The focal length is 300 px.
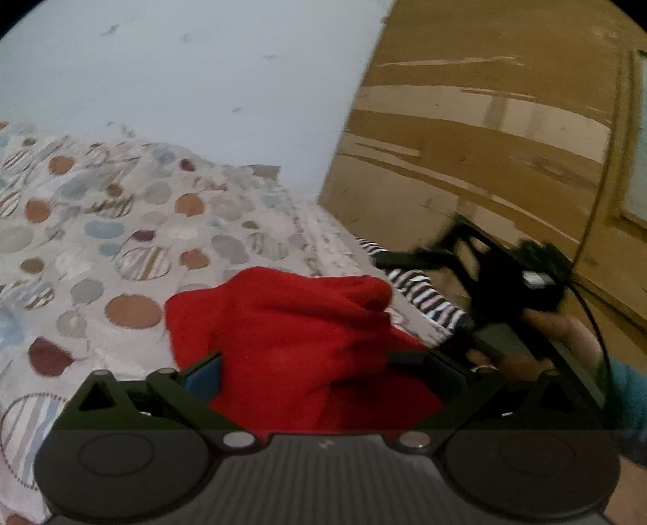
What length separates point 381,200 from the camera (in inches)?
50.31

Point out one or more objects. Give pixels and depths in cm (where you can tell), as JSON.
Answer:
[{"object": "pale wall", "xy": [182, 72], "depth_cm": 102.9}, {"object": "brown wooden wardrobe", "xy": [485, 120], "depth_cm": 84.2}, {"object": "black-and-white striped garment", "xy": [428, 294], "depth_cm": 71.8}, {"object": "patterned bedsheet", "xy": [101, 242], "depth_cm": 34.1}, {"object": "red cloth", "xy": [291, 335]}]

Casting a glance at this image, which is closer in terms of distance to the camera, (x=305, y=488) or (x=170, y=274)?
(x=305, y=488)

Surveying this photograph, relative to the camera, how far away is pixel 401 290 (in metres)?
0.74

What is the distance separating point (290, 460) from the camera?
0.05m

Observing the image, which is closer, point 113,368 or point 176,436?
point 176,436

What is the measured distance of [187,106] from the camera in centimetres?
112.8

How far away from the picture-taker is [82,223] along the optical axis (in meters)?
0.35

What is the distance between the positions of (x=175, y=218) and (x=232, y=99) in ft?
3.57

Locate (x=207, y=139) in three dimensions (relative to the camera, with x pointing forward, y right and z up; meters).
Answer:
(1.257, -0.580, 0.681)

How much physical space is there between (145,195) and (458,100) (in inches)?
43.49

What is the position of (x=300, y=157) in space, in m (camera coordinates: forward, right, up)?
(1.527, -0.144, 0.667)

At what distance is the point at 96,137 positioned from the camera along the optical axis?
3.163 feet

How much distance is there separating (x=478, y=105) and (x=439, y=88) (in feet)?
0.77

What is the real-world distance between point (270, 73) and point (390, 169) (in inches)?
31.03

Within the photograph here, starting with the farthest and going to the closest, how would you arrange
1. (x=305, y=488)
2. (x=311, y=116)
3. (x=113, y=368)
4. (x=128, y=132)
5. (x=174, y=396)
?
(x=311, y=116) > (x=128, y=132) > (x=113, y=368) > (x=174, y=396) > (x=305, y=488)

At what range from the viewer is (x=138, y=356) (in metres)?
0.22

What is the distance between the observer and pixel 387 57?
1262 millimetres
